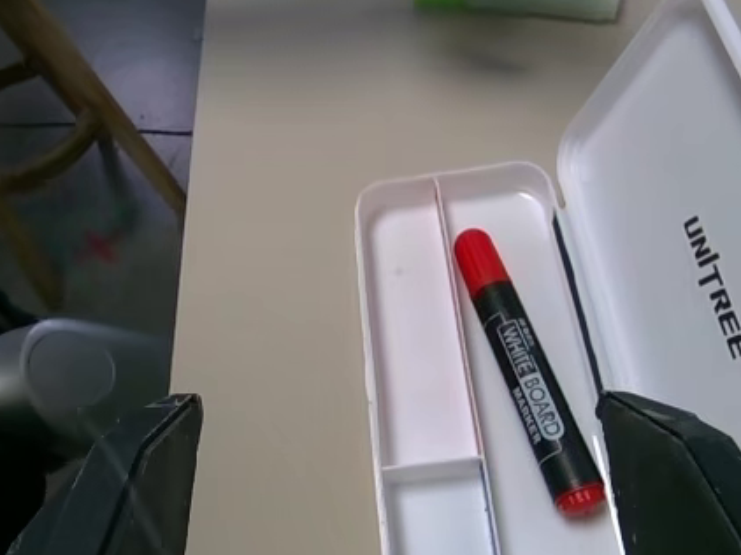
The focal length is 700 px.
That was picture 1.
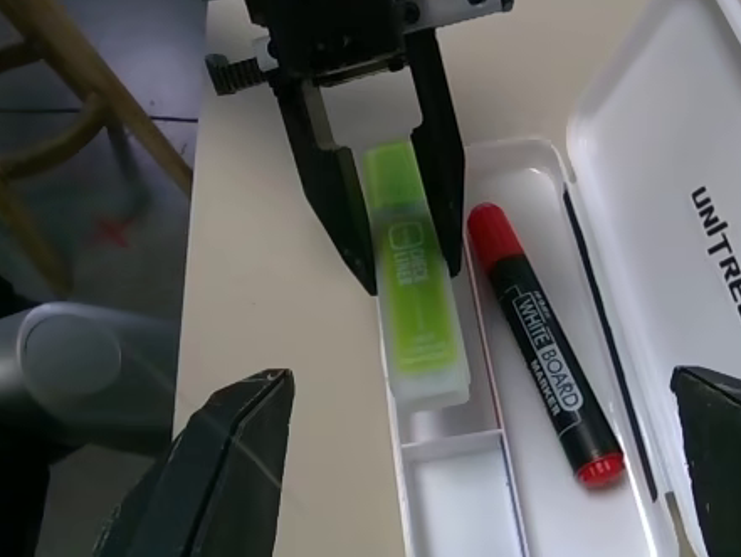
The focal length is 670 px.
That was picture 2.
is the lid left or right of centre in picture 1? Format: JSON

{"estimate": "right"}

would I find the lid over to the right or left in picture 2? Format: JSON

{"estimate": "right"}

